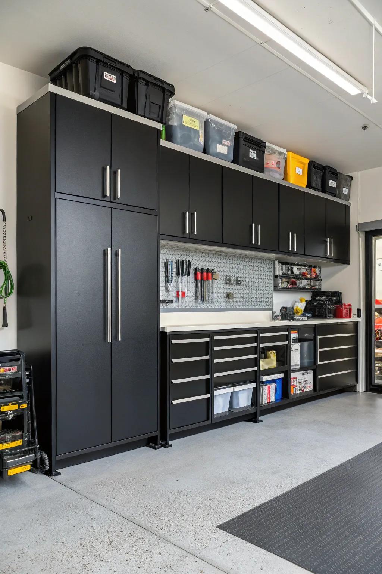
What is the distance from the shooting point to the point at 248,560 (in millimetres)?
1869

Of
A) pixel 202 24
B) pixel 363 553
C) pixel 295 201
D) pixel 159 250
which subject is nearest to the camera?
pixel 363 553

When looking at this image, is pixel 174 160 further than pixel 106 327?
Yes

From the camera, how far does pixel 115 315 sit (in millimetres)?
3143

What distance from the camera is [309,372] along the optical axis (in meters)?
4.89

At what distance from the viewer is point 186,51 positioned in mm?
3219

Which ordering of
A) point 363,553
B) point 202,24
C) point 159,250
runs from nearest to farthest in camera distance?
point 363,553, point 202,24, point 159,250

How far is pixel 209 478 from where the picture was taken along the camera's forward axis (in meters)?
2.76

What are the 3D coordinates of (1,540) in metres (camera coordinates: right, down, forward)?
(-0.87, 1.17, 2.02)

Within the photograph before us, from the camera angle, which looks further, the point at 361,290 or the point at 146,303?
the point at 361,290

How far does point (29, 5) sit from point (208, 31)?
45.0 inches

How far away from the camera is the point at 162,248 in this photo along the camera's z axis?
13.7 feet

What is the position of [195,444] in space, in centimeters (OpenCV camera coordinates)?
(4, 124, 347)

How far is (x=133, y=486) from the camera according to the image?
8.61 ft

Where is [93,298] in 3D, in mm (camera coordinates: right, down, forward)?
(-678, 79, 3039)

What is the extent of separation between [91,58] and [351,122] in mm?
2669

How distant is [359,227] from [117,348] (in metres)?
4.04

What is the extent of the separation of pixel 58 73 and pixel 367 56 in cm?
229

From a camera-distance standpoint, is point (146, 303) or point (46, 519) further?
point (146, 303)

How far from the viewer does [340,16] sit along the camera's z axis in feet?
9.32

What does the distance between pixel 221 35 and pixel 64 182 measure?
1475mm

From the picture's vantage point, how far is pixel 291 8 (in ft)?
9.14

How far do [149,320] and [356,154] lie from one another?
353cm
